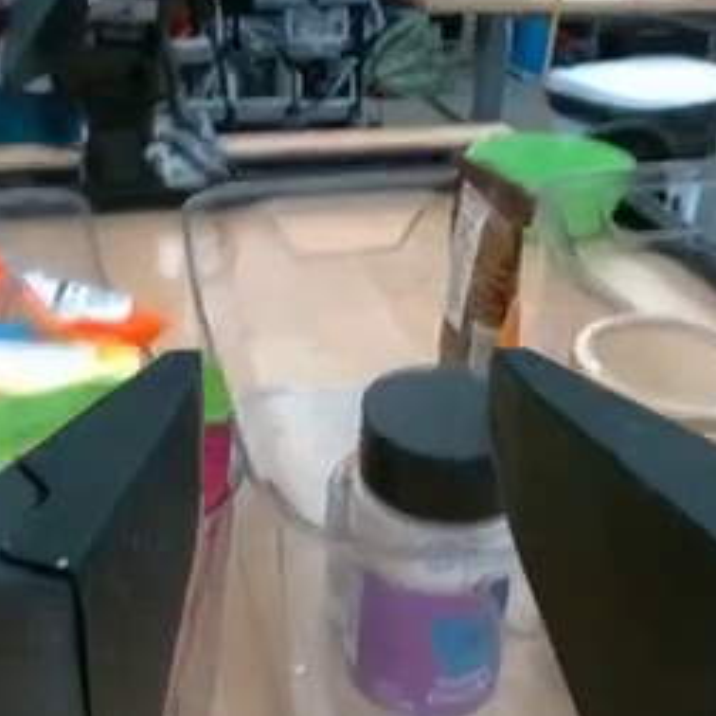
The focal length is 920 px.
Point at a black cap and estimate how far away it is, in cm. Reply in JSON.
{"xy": [424, 436], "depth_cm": 23.9}
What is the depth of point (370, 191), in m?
0.741
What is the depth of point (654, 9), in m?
2.277
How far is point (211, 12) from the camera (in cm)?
230.0
